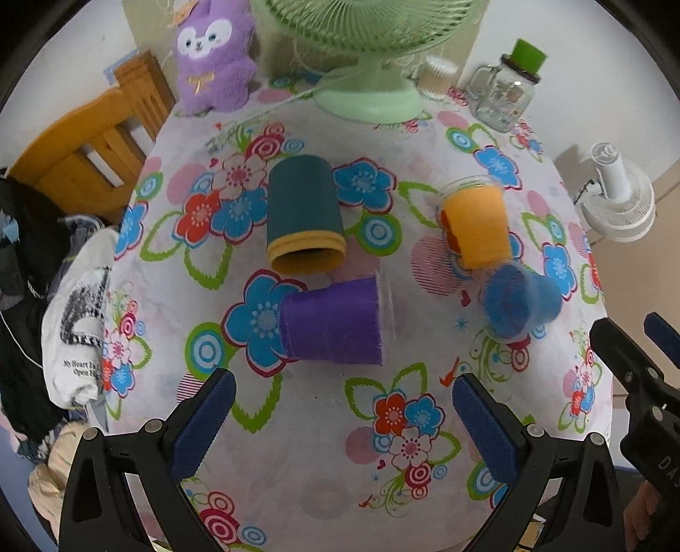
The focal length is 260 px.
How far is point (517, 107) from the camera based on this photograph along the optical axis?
0.269 m

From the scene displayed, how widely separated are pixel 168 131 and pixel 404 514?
24.19 inches

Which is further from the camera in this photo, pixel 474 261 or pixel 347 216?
pixel 347 216

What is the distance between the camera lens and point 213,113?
309mm

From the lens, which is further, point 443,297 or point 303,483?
point 443,297

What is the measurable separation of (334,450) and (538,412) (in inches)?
9.27

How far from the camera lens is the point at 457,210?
0.226 meters

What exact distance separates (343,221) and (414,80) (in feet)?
1.176

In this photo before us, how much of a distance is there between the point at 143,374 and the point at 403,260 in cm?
29.9

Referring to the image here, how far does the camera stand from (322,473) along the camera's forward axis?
0.198m

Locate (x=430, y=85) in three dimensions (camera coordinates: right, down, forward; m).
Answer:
(0.152, -0.362, 0.321)

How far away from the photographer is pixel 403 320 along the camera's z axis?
23.9cm

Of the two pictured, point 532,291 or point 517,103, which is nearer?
point 532,291

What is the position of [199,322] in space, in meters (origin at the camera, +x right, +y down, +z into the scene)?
(-0.140, 0.025, 0.228)

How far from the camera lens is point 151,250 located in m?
0.244

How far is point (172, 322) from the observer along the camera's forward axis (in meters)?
0.225

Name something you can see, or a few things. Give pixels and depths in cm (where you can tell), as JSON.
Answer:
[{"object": "table", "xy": [323, 480], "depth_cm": 19.6}, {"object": "purple plush", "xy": [213, 55]}, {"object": "wooden chair", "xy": [85, 161]}, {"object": "purple cup", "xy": [336, 325], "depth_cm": 17.1}, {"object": "teal cup", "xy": [303, 215], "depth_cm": 20.0}]

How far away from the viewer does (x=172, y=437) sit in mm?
61
